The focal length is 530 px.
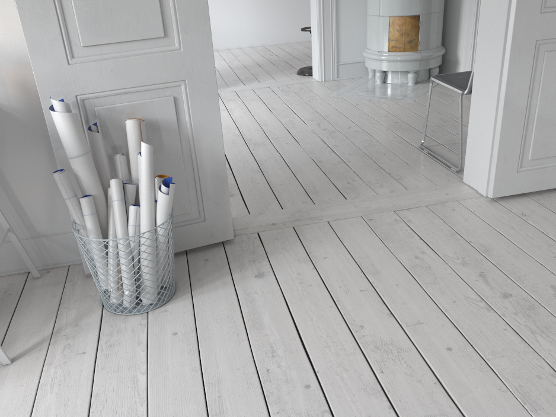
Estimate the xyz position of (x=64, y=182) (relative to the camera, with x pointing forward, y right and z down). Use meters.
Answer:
(1.88, -0.77, -0.09)

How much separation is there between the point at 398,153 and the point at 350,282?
4.93 feet

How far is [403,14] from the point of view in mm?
4717

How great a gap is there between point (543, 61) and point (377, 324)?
1.48 metres

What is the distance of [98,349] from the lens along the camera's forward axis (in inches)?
71.6

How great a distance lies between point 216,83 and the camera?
6.96 ft

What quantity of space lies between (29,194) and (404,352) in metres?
1.62

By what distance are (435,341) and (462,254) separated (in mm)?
596

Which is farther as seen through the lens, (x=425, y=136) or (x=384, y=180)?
(x=425, y=136)

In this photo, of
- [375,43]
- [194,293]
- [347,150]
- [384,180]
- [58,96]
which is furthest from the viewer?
[375,43]

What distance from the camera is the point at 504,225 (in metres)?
2.44

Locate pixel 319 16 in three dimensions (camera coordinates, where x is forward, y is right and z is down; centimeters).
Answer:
(514, 40, -187)

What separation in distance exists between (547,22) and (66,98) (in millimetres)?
2038

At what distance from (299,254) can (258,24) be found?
615 centimetres

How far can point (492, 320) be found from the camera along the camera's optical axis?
184 cm

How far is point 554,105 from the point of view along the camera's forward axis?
251 centimetres

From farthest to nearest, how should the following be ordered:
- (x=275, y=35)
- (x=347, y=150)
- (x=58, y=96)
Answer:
1. (x=275, y=35)
2. (x=347, y=150)
3. (x=58, y=96)

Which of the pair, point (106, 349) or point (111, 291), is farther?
point (111, 291)

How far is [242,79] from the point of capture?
5.78 meters

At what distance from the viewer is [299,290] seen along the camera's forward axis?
2065 millimetres

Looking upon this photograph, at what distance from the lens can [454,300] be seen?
1.95 m

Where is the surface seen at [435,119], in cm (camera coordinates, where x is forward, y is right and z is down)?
(398, 119, -67)

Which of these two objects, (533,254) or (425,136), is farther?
(425,136)
